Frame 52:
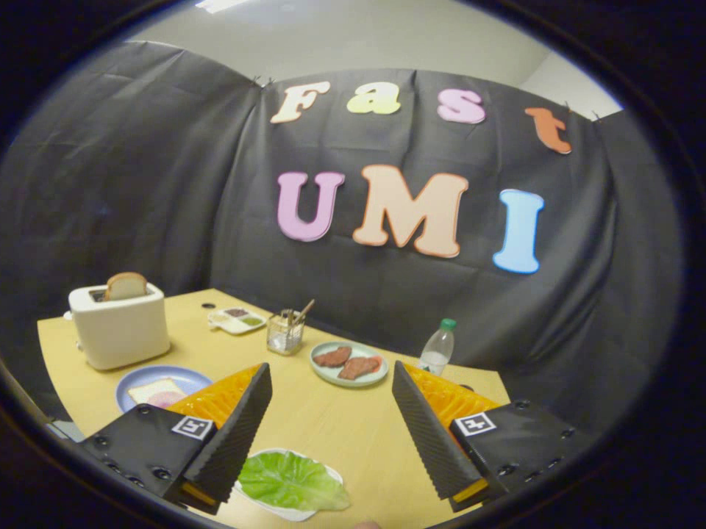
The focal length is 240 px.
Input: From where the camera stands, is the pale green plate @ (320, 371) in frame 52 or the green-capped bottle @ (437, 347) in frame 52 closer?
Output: green-capped bottle
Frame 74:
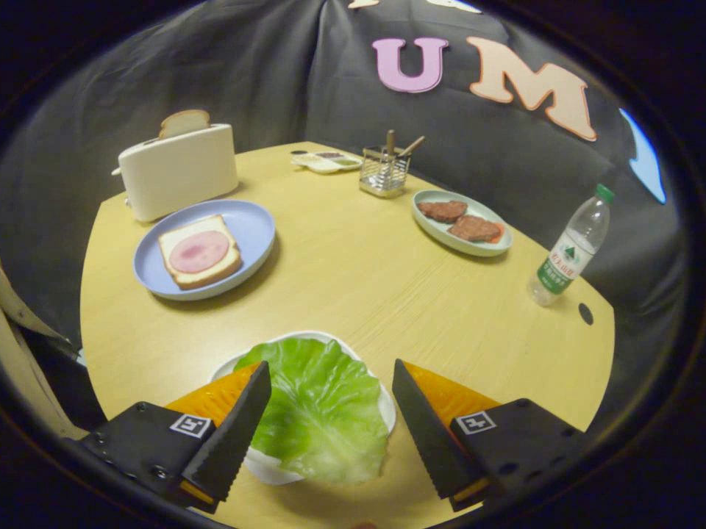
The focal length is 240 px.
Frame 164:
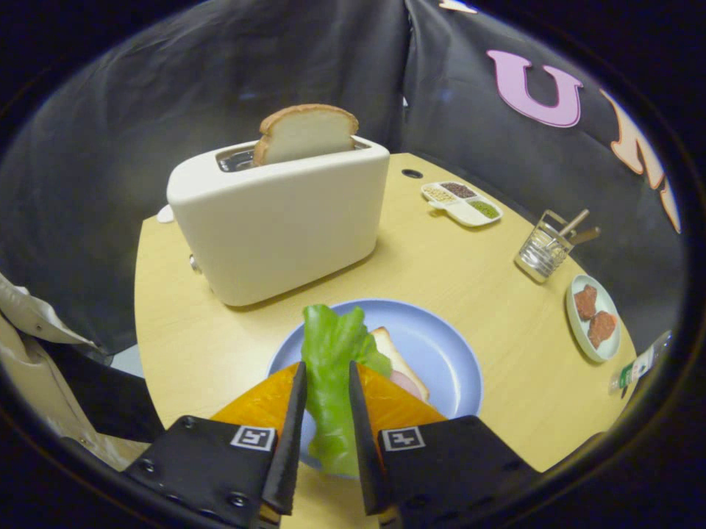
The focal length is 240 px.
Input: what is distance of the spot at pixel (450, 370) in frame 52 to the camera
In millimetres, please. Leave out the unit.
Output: 621
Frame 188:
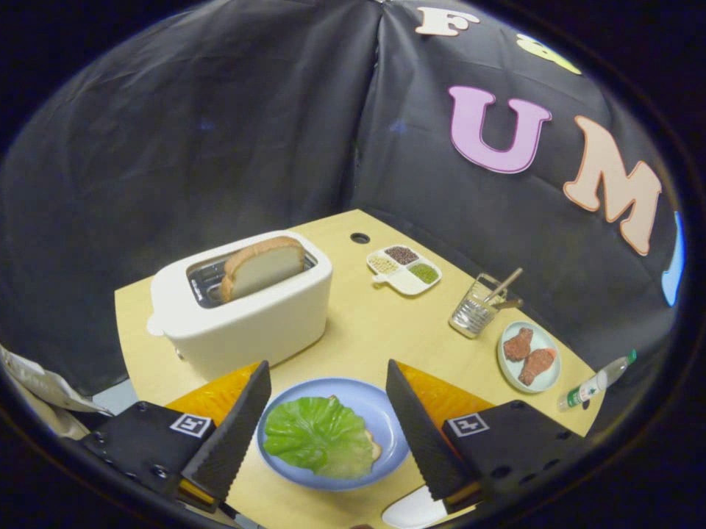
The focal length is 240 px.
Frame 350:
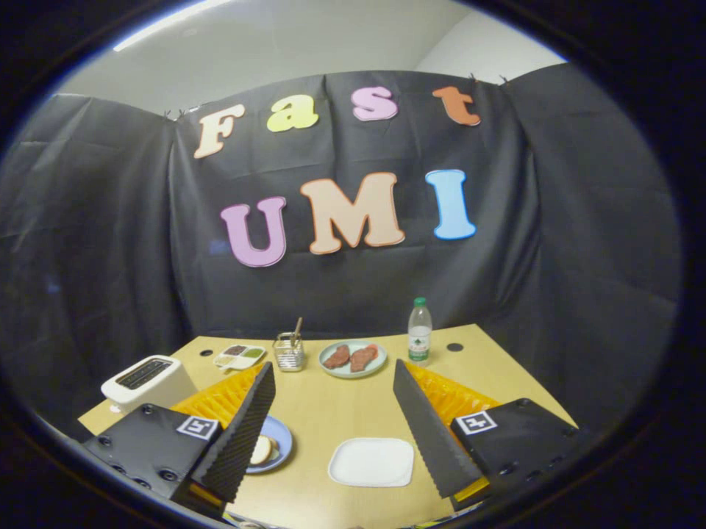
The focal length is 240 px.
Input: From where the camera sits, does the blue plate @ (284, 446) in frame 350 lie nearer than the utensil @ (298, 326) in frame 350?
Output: yes
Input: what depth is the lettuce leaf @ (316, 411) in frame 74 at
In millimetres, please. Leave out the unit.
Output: 153
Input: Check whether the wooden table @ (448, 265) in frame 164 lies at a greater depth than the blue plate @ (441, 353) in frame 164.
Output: yes
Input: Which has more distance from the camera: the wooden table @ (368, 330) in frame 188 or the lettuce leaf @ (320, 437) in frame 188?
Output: wooden table
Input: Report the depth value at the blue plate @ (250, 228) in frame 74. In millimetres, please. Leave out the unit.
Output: 327
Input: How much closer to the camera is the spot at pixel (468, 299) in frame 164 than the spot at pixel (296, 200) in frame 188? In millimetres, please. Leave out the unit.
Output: 533
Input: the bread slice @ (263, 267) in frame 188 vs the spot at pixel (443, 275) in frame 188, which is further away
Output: spot at pixel (443, 275) in frame 188
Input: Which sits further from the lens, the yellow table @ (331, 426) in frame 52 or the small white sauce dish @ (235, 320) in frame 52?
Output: small white sauce dish
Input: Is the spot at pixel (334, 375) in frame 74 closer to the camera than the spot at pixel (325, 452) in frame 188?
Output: yes
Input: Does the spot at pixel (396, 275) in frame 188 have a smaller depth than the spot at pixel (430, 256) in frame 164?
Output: no
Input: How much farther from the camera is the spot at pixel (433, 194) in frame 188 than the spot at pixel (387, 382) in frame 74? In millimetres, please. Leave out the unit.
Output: 550
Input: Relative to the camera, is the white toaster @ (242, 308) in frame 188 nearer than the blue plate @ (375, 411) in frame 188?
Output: yes
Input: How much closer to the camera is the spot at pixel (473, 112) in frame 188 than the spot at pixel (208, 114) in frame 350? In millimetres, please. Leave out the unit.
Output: 410
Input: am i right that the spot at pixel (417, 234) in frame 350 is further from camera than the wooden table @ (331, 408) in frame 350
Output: yes
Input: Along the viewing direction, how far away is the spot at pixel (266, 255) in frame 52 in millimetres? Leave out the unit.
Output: 1000
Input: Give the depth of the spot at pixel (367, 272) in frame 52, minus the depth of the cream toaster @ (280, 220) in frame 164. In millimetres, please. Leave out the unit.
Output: 638
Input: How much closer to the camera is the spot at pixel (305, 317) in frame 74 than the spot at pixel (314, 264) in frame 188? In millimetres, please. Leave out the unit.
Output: 48
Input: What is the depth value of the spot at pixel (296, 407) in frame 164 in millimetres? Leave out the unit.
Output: 85
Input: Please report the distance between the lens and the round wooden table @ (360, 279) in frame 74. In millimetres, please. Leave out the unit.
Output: 295
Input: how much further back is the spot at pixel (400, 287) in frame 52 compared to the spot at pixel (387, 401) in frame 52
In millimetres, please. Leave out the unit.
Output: 343
